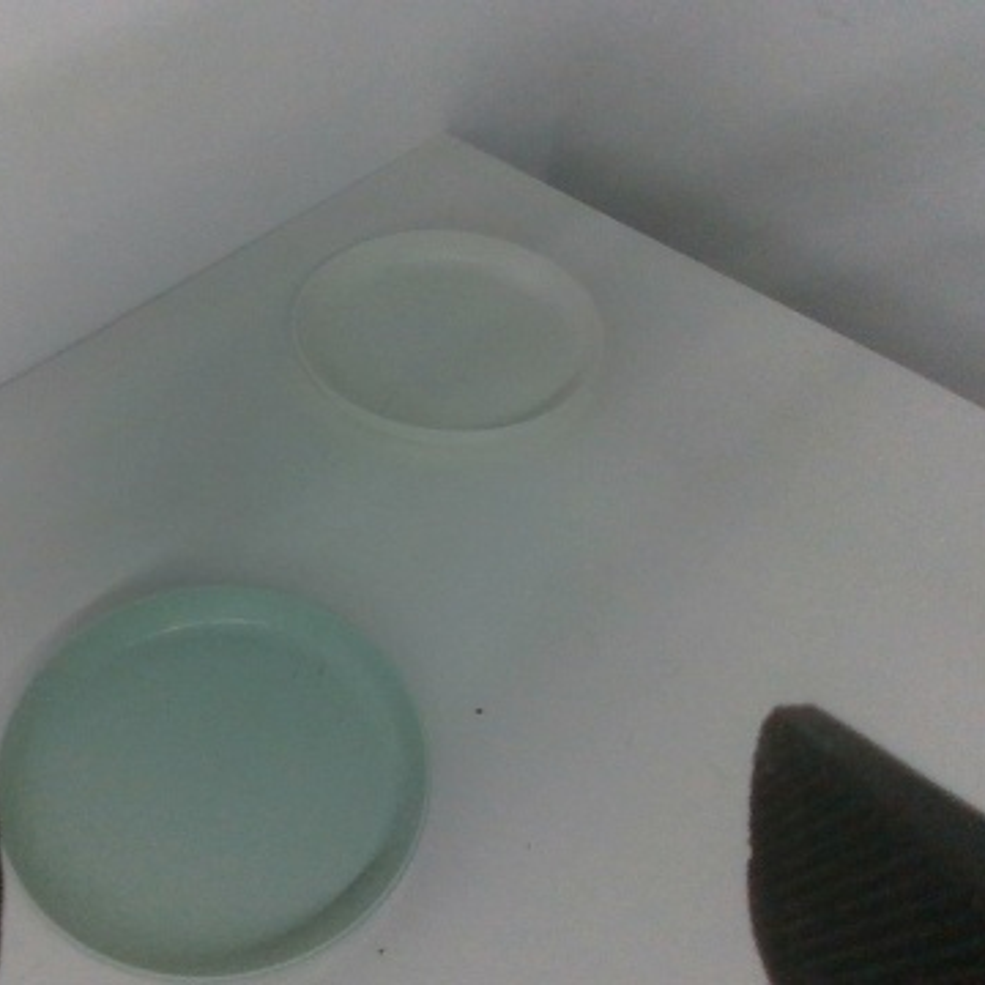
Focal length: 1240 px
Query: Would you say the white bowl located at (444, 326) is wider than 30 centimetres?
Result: no
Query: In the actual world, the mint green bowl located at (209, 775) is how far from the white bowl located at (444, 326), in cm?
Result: roughly 33.4 centimetres
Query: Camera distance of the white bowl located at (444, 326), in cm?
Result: roughly 77.3 centimetres
